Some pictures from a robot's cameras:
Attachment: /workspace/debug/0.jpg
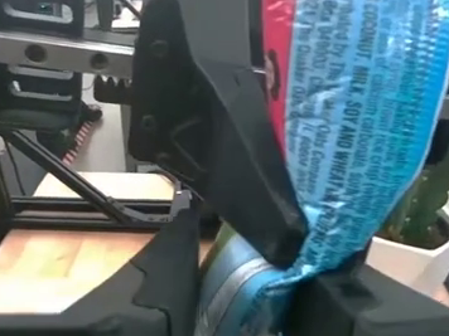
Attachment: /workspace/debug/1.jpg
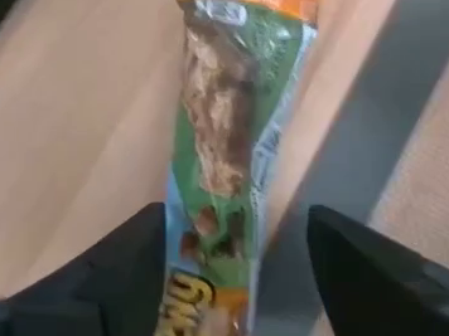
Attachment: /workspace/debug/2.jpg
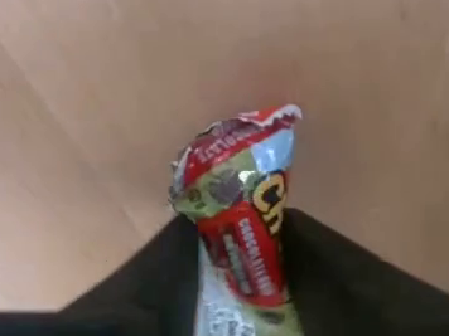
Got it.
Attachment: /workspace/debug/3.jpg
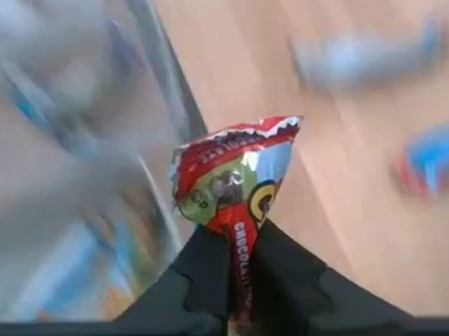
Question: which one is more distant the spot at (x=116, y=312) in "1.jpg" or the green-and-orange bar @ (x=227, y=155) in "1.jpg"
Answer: It would be the green-and-orange bar @ (x=227, y=155) in "1.jpg".

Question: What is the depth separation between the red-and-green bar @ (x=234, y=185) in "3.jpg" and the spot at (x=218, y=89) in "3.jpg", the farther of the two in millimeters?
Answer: It's 280 millimetres farther away.

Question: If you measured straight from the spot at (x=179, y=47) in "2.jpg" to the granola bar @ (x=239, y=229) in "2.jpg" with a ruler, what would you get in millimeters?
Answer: Roughly 45 millimetres.

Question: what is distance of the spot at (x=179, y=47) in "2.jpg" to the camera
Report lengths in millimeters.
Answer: Looks like 94 millimetres.

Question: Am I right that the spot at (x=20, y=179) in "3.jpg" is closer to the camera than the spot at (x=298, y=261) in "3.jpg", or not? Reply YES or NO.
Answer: NO

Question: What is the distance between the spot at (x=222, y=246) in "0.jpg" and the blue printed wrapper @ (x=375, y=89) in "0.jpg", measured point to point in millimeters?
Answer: Close to 48 millimetres.

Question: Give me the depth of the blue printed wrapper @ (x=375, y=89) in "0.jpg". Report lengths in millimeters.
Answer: Approximately 77 millimetres.

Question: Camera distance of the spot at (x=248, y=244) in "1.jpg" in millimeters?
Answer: The camera is 93 millimetres from the spot at (x=248, y=244) in "1.jpg".

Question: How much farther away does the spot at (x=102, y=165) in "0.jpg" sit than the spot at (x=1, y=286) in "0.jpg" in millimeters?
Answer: Depth difference is 1899 millimetres.

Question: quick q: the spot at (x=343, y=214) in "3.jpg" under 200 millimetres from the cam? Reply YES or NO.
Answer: NO

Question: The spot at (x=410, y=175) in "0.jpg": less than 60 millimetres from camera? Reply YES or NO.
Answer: NO

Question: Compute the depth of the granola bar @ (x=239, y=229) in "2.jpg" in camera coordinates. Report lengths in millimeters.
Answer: Around 93 millimetres.

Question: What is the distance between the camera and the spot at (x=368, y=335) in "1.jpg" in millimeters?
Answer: Looks like 79 millimetres.

